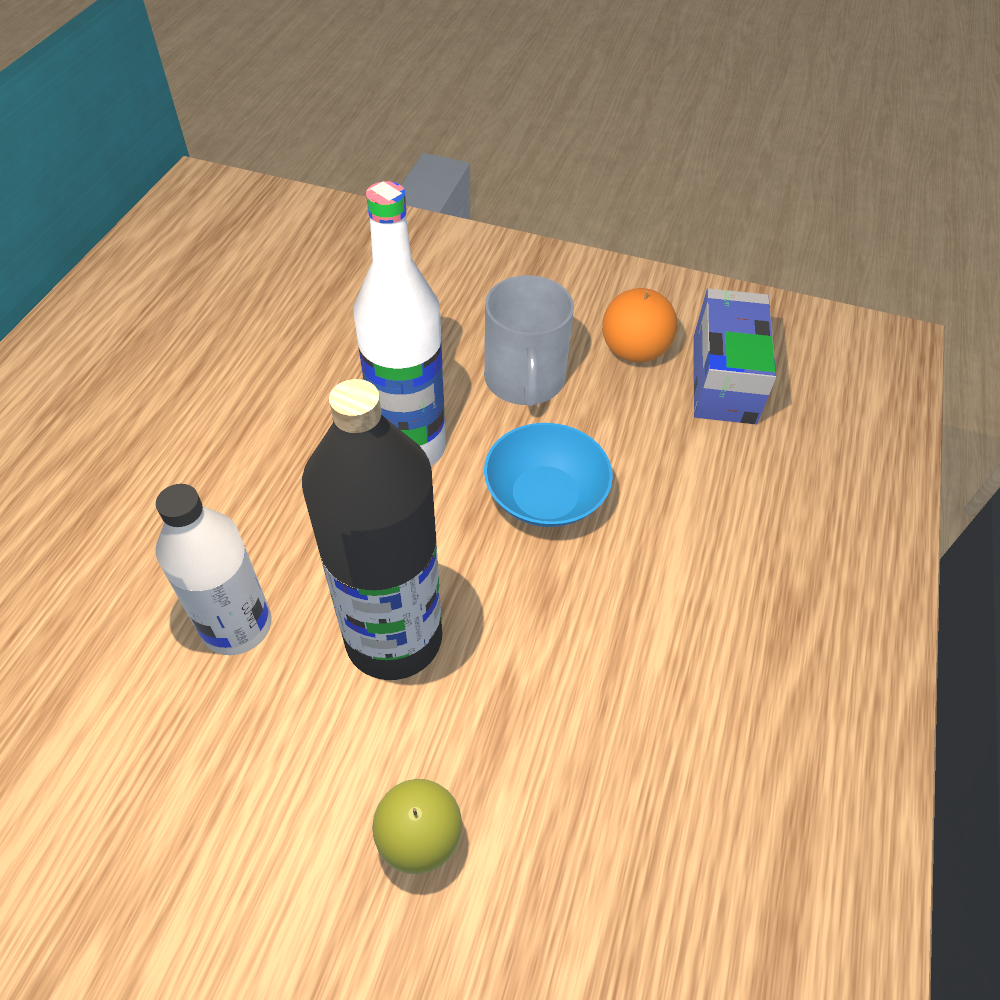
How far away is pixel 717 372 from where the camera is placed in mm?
869

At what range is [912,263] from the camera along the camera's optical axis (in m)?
2.343

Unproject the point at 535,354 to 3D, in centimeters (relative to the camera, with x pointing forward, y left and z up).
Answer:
(85.3, -3.6, 14.6)

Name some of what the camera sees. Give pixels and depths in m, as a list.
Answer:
- bottle (211, 572): 0.644 m
- bowl (548, 474): 0.871 m

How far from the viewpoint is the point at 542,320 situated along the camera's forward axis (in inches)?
37.22

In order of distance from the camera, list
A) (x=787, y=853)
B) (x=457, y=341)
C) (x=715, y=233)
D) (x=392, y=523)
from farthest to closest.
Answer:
1. (x=715, y=233)
2. (x=457, y=341)
3. (x=787, y=853)
4. (x=392, y=523)

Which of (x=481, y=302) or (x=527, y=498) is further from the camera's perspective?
(x=481, y=302)

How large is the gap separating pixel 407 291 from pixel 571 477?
0.268 m

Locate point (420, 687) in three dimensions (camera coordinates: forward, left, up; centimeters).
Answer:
(73.4, 6.9, -16.2)

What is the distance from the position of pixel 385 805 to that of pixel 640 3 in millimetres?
3417

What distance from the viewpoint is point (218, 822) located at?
26.14 inches

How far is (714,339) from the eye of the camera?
2.933ft

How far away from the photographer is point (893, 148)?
2.681 m

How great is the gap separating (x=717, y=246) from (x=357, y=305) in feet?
6.134

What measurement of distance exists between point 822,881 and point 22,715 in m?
0.660

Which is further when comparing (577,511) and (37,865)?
(577,511)

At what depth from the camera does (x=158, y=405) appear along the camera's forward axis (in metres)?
0.919

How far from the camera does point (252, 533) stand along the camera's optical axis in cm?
82.4
